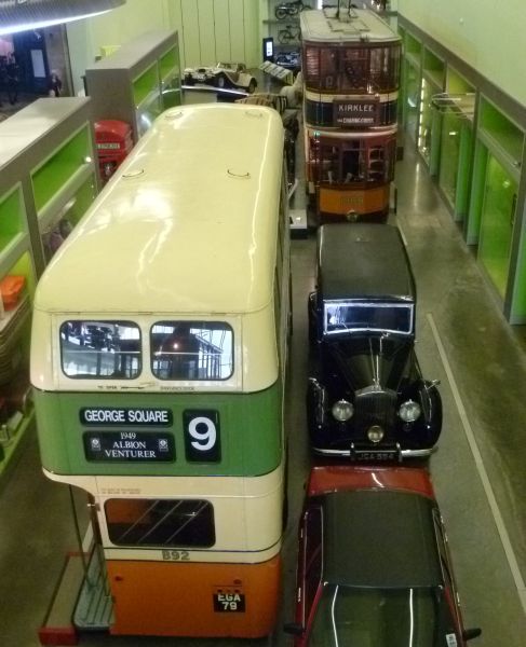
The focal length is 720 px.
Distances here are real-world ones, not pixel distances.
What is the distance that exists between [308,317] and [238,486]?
21.0 ft

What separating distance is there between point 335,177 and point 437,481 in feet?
28.6

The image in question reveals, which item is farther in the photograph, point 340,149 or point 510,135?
point 340,149

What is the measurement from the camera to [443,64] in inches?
682

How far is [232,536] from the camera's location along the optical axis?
577 cm

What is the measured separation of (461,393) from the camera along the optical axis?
32.6 ft

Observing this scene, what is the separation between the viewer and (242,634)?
247 inches

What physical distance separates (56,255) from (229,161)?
8.28 feet

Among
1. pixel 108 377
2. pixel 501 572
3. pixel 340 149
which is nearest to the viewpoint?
pixel 108 377

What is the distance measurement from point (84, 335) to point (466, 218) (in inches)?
456

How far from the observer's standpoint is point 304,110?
1644 centimetres

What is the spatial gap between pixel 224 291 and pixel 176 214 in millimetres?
1373

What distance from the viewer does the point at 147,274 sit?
5.21 m

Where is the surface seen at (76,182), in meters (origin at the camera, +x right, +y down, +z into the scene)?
(-2.90, -2.19, 11.16)

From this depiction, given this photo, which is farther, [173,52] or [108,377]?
[173,52]

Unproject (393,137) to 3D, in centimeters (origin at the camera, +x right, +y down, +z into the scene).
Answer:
(277, -395, 1522)

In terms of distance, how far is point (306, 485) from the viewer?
23.9ft

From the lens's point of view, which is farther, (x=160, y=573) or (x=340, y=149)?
(x=340, y=149)

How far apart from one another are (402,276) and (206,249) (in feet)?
13.3

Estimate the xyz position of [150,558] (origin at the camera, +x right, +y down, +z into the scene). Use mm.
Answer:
(-934, 1954, 5973)

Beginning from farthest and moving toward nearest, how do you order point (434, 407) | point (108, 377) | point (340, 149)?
1. point (340, 149)
2. point (434, 407)
3. point (108, 377)

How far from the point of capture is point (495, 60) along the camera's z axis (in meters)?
12.3

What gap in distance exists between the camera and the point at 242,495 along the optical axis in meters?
5.54
